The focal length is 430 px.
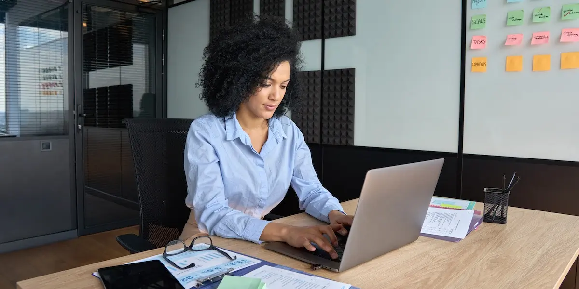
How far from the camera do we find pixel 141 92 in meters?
4.36

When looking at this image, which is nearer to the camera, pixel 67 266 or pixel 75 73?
pixel 67 266

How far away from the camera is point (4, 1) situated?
3.39 m

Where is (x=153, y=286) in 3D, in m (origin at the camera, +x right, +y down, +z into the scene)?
(-0.27, 0.28, 0.85)

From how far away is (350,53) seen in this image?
2963 millimetres

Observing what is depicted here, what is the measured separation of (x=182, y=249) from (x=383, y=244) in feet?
1.68

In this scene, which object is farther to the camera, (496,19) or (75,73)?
(75,73)

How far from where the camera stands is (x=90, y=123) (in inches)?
157

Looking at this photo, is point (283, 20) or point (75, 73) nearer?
point (283, 20)

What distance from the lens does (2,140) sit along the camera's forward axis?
11.3ft

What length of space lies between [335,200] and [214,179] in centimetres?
46

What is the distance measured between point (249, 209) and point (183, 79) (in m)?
2.97

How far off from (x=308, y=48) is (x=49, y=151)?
93.3 inches

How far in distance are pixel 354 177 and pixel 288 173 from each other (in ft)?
4.46

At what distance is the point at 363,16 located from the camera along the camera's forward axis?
2885mm

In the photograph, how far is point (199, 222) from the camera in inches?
54.1

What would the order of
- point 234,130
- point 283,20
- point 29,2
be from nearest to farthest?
point 234,130, point 283,20, point 29,2

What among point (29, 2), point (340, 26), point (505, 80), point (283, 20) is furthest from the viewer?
point (29, 2)

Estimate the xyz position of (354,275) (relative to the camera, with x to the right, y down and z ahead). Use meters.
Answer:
(0.15, 0.30, 0.99)

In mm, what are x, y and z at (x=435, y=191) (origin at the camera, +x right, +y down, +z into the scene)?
(906, 295, 2688)

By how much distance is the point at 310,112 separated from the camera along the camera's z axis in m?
3.19

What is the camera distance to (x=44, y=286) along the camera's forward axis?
2.90 feet

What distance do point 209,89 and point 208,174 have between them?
1.65 feet
